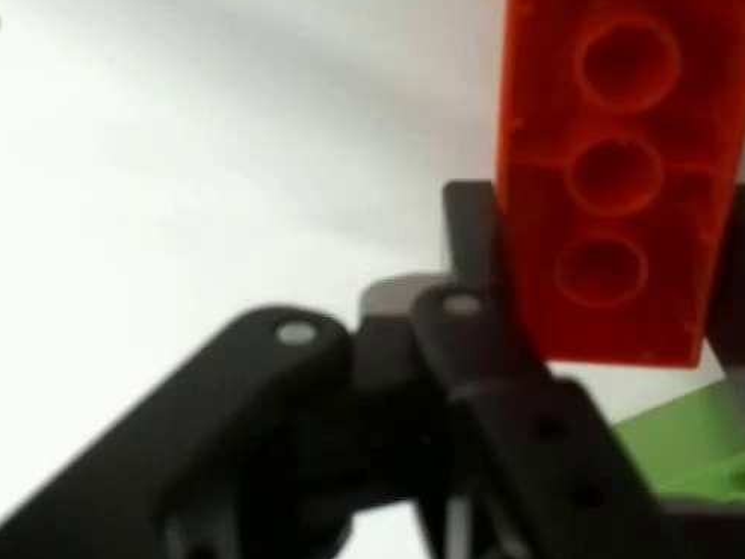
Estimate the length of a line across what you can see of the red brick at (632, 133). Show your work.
Real size ≈ 3.2 cm
Opposite edges: (497, 124), (744, 142)
Size in the image = √((744 − 497)² + (142 − 124)²) = 248 px
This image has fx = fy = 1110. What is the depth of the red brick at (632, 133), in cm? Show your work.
Distance = focal length × real size ÷ size in the image = 1110 × 3.2 ÷ 248 = 14.3 cm
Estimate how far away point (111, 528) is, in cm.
9.0
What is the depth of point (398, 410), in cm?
11.8
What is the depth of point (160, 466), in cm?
9.7
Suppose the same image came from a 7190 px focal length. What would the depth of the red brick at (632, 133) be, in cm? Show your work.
Distance = focal length × real size ÷ size in the image = 7190 × 3.2 ÷ 248 = 92.8 cm
